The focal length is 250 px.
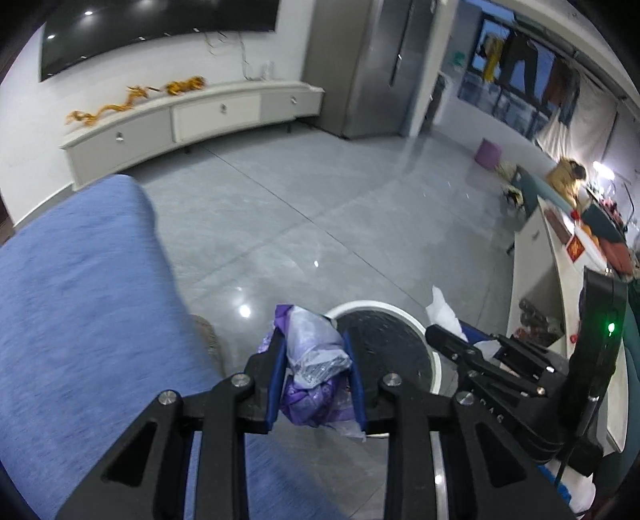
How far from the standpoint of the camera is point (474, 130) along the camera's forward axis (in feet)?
8.842

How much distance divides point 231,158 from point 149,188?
53.5 centimetres

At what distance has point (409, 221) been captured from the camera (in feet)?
3.816

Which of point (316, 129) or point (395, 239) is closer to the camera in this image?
point (395, 239)

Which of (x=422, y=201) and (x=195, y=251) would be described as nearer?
(x=195, y=251)

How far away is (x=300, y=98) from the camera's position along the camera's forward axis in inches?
59.66

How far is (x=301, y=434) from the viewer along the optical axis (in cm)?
50.0

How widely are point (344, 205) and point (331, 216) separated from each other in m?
0.126

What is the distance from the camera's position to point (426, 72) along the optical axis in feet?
5.553

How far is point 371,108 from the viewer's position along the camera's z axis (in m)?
1.669

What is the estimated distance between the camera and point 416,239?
1077 millimetres

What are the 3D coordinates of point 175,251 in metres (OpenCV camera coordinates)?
(-0.525, -0.068, 0.801)

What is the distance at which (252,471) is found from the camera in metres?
0.106

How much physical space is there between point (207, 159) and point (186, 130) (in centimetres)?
24.0

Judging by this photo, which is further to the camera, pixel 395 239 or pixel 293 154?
pixel 293 154

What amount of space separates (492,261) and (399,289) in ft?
2.373

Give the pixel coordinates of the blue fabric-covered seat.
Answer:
(79, 320)

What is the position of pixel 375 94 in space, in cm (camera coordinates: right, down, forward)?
(46.8, -140.5, 157.1)
